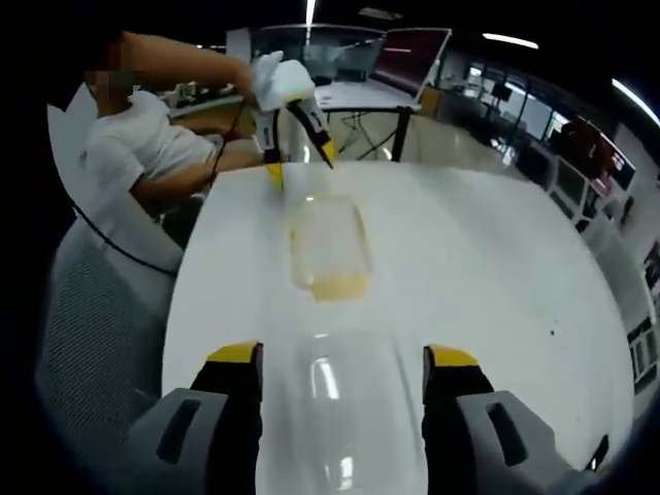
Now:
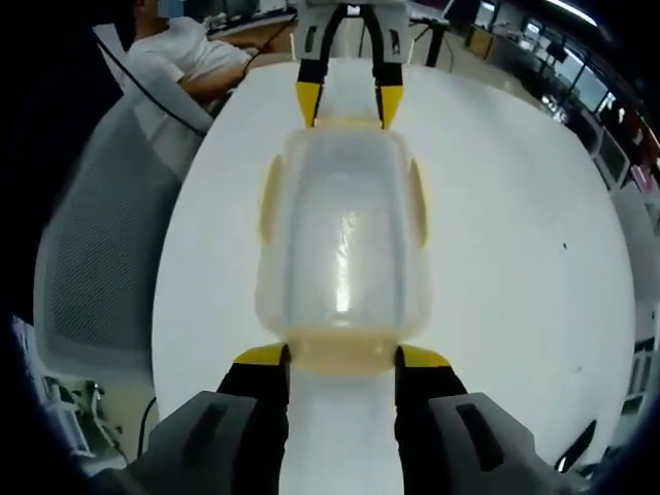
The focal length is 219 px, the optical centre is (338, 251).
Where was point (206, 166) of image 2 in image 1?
[186, 327]
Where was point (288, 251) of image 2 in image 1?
[306, 438]
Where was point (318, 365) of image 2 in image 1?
out of view
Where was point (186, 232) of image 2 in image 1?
hidden
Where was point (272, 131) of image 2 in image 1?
[254, 288]
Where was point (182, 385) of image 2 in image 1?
out of view
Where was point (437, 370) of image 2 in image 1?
on the gripper
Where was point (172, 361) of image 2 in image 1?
out of view
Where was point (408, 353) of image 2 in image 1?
on the gripper
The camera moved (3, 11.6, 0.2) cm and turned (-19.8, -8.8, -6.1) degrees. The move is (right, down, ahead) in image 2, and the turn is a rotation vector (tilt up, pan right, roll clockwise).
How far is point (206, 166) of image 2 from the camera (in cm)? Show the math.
In image 1: (186, 327)
Lens distortion: too large to triangulate
Depth ≈ 25.5 cm
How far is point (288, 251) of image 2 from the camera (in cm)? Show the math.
In image 1: (306, 438)
Lens distortion: too large to triangulate
Depth ≈ 20.7 cm
